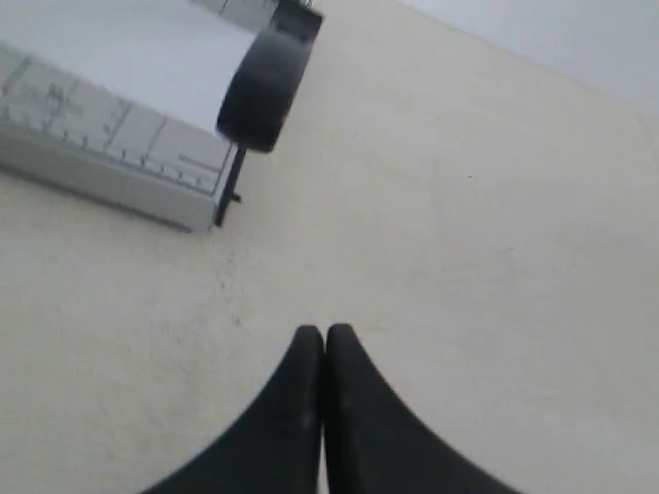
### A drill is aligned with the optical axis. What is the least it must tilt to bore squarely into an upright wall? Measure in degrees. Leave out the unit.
52

